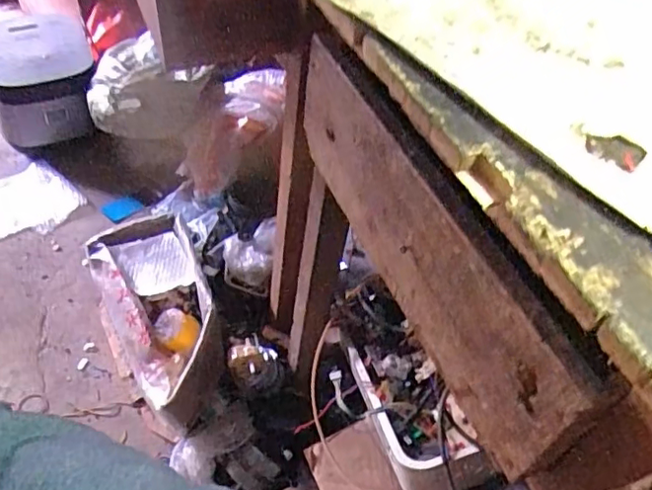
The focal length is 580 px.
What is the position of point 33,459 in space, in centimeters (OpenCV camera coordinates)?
(-13.9, 10.2, 27.4)

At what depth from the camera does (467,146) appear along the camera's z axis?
346 mm

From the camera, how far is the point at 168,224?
1.08 meters

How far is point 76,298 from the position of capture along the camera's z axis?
1.18 metres

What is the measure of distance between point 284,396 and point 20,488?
2.537 ft

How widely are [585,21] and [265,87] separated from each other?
2.660 feet

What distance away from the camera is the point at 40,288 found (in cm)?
118.5

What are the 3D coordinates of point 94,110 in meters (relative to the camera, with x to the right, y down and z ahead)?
(-0.472, -0.274, 1.175)

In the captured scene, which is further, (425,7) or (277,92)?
(277,92)

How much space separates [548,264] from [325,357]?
2.506 feet

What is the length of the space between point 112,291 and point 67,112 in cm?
45.1

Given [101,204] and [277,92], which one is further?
[101,204]

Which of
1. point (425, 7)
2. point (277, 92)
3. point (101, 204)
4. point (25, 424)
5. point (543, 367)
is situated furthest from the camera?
point (101, 204)

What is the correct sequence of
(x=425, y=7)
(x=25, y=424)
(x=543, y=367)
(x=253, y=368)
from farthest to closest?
1. (x=253, y=368)
2. (x=425, y=7)
3. (x=543, y=367)
4. (x=25, y=424)

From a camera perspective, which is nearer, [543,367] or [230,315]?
[543,367]

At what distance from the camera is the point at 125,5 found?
123.6 centimetres

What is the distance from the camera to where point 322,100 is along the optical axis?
567 mm

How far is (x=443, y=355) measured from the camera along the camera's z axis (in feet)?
1.53

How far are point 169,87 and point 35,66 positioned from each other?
34.0 centimetres

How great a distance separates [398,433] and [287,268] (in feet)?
1.18

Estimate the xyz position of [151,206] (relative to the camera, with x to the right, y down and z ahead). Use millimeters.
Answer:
(-409, -89, 1354)

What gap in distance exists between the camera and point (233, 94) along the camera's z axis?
1199 millimetres

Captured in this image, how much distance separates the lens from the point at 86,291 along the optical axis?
1.19 m
